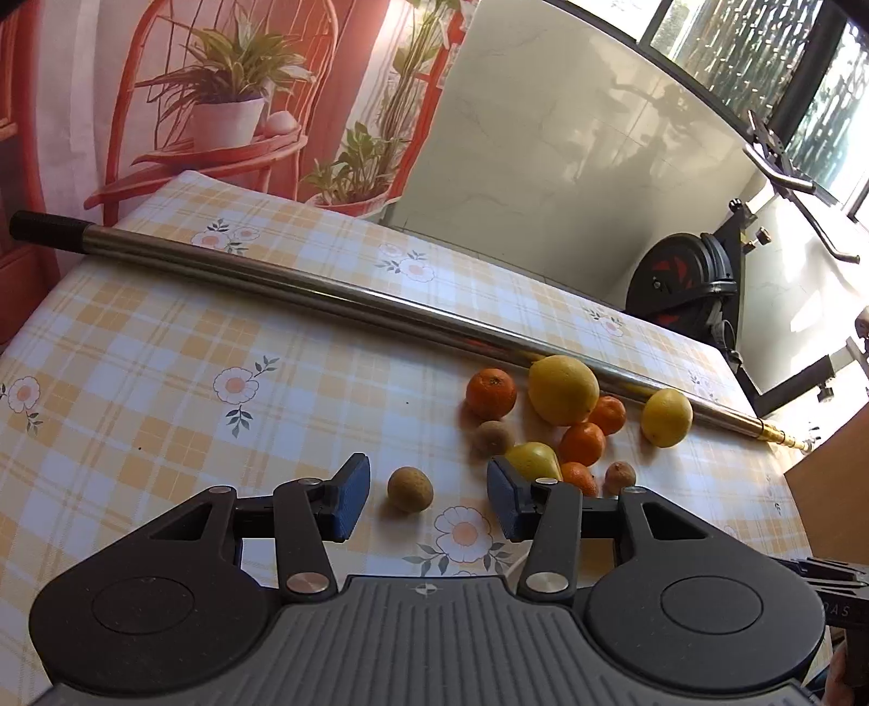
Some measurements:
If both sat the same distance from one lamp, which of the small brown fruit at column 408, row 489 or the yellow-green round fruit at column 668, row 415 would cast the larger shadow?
the yellow-green round fruit
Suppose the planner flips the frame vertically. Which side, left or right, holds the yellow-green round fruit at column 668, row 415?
right
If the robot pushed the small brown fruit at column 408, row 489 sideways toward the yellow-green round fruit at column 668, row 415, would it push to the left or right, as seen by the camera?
right
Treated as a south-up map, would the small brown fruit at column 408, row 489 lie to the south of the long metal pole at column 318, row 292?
no
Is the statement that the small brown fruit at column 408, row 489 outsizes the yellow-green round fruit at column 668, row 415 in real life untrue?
yes
